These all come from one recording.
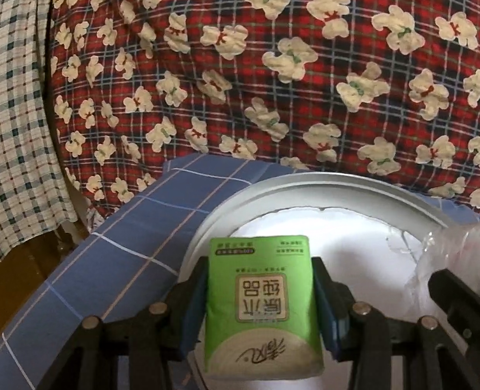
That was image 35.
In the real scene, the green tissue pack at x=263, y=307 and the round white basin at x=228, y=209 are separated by 12.7cm, point to point.
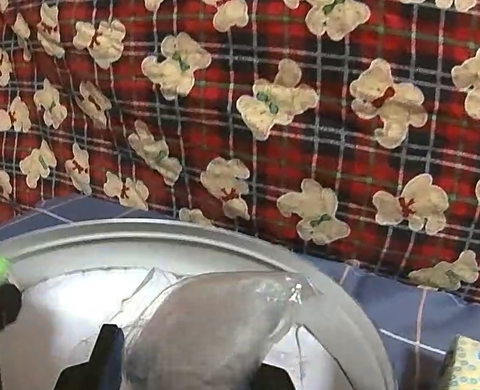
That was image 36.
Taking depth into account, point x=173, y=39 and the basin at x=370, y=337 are 32.6cm apart.
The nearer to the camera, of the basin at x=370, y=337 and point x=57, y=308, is the basin at x=370, y=337.
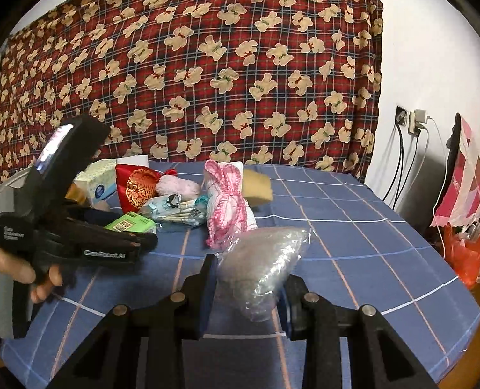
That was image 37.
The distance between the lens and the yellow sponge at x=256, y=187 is 26.8cm.
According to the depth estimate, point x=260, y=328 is 13.1cm from the camera.
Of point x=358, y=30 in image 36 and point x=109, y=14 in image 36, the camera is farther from point x=109, y=14 in image 36.
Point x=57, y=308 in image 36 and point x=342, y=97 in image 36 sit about 29.6cm from each other.
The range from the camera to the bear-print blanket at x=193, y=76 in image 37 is 44.1cm.
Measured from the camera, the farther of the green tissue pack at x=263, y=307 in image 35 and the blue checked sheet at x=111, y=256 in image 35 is the blue checked sheet.
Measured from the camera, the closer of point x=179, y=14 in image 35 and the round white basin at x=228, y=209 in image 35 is the round white basin at x=228, y=209 in image 35.
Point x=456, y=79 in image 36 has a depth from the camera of 28.1cm.
